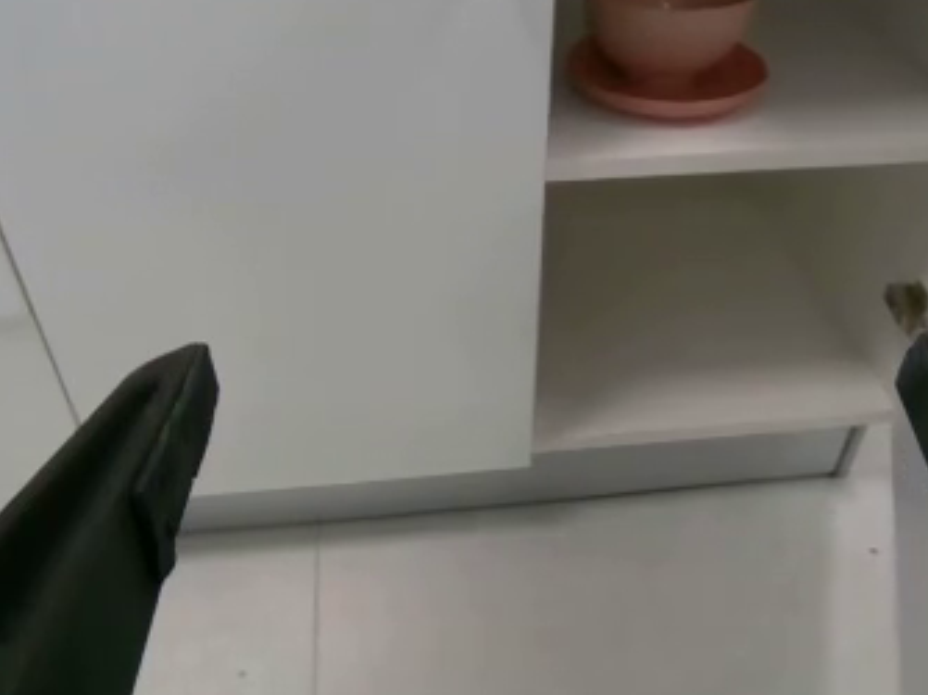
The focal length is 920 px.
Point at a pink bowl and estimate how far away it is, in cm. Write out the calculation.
Position in the image: (654, 48)
Edges: (590, 23), (748, 23)
Size in the image = 748 - 590 = 158 px
Actual size ≈ 12.9 cm
Distance from the camera = focal length × actual size / size in the image = 920 × 12.9 / 158 = 75.1 cm
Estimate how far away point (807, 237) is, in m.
1.029
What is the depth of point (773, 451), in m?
0.978
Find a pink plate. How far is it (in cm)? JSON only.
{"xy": [721, 90], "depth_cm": 74.9}
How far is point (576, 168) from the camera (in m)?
0.700
